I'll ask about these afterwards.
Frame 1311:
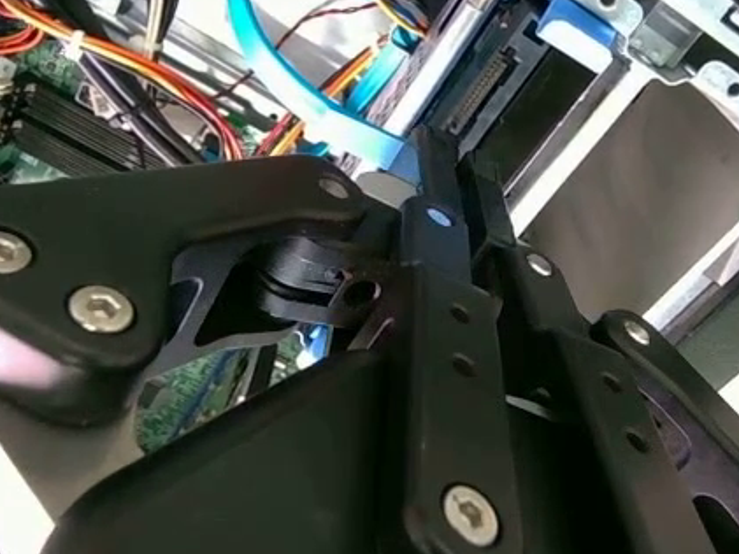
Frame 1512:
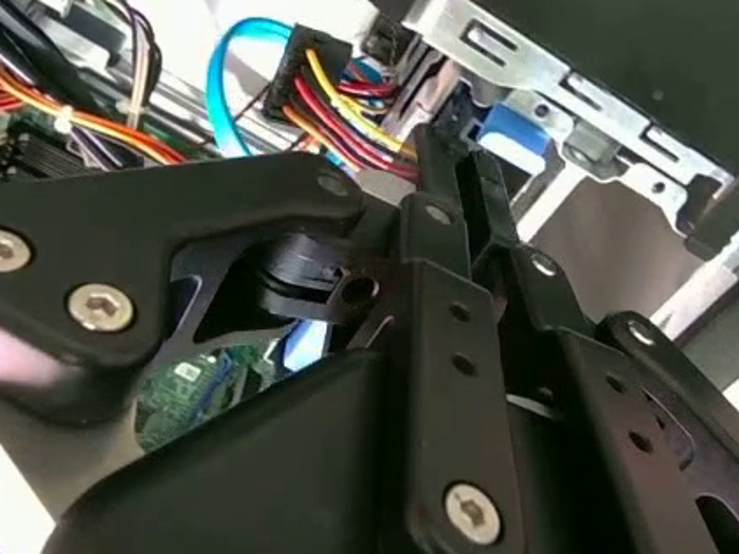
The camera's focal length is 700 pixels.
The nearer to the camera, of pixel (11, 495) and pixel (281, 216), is pixel (11, 495).
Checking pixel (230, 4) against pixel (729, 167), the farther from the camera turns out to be pixel (230, 4).
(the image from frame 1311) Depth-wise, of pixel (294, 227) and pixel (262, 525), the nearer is pixel (262, 525).
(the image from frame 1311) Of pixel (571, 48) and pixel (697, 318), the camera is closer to pixel (571, 48).
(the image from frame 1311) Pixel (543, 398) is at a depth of four inches.
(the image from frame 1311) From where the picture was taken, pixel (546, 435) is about four inches away.
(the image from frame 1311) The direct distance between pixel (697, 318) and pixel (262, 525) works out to five inches.
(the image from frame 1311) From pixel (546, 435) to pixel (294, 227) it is two inches.
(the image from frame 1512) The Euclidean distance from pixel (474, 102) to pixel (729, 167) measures two inches.
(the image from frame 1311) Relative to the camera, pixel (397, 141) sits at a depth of six inches.
